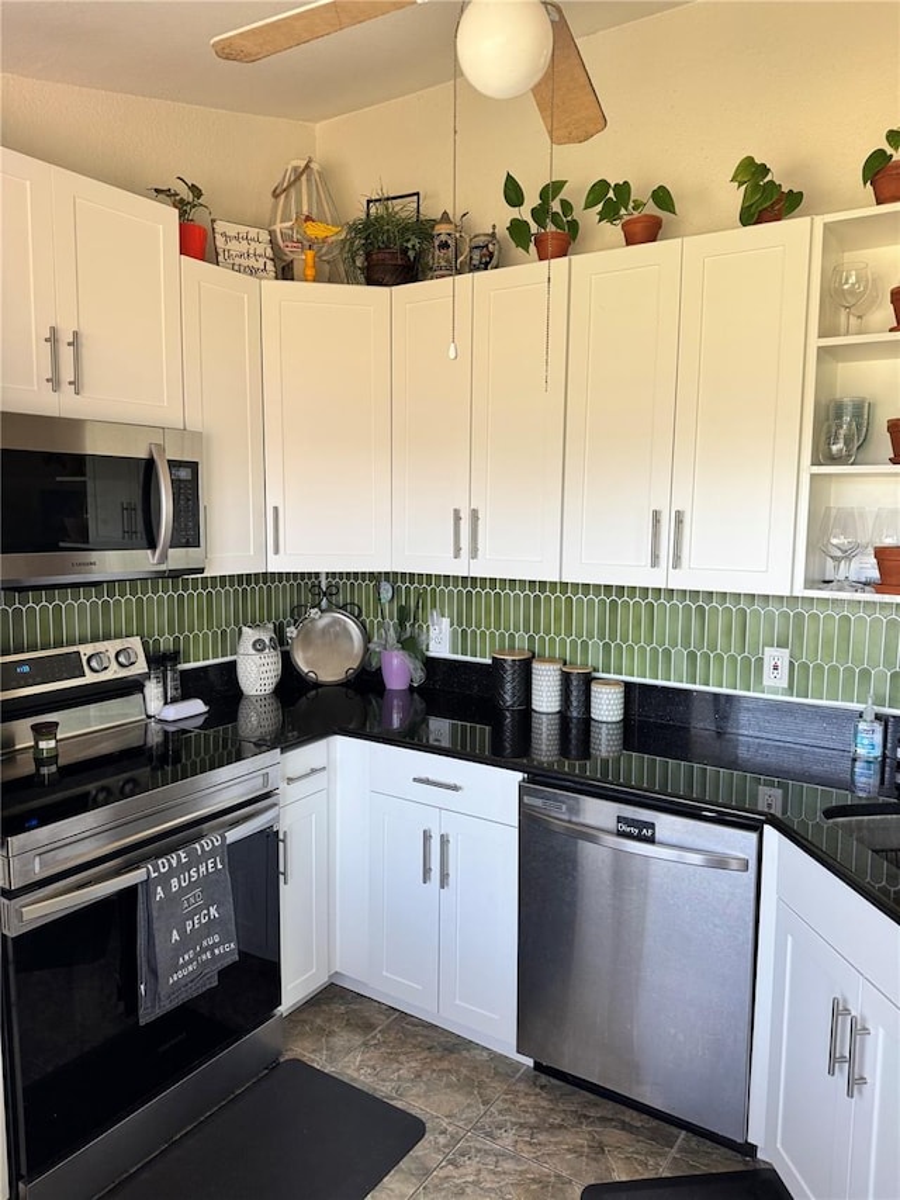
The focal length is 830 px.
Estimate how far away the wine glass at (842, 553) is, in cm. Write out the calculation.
Edge pixels: (841, 506), (841, 590)
True size ≈ 22.6 cm
Size in the image = 590 - 506 = 84 px
Depth = focal length · true size / size in the image = 830 · 22.6 / 84 = 223.3 cm
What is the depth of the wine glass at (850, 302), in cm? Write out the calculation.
Edge pixels: (848, 262), (848, 334)
True size ≈ 18.7 cm
Size in the image = 334 - 262 = 72 px
Depth = focal length · true size / size in the image = 830 · 18.7 / 72 = 215.6 cm
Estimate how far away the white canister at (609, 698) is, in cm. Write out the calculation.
Edge pixels: (607, 679), (607, 724)
True size ≈ 14.1 cm
Size in the image = 724 - 679 = 45 px
Depth = focal length · true size / size in the image = 830 · 14.1 / 45 = 260.1 cm
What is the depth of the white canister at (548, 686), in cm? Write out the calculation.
Edge pixels: (547, 658), (546, 714)
True size ≈ 18.3 cm
Size in the image = √((547 - 546)² + (714 - 658)²) = 56 px
Depth = focal length · true size / size in the image = 830 · 18.3 / 56 = 271.2 cm
